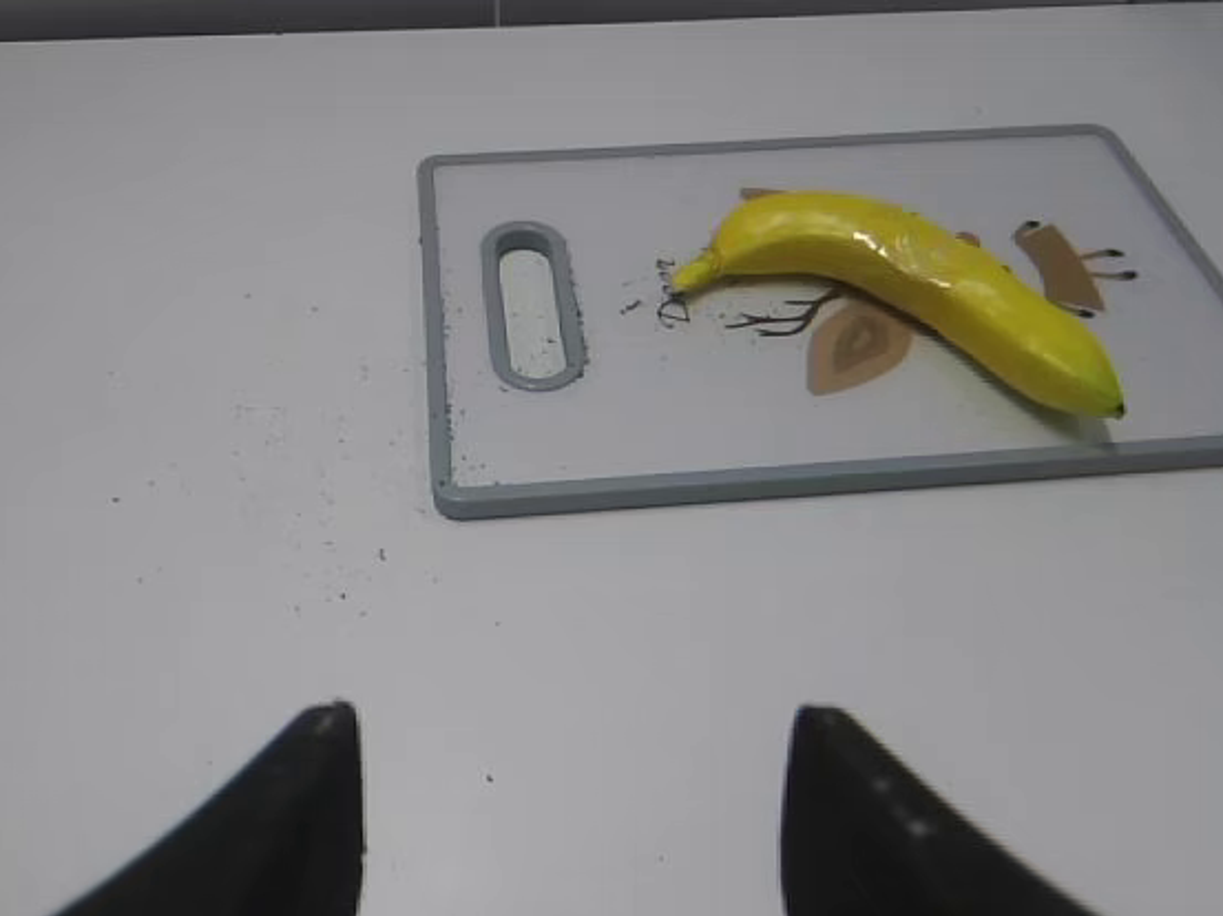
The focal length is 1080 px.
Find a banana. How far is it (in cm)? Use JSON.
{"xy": [861, 242], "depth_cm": 46.7}
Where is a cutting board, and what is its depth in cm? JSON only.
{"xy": [580, 392], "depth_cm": 45.8}
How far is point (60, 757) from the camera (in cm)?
36.1
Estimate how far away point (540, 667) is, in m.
0.379
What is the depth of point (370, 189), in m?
0.555
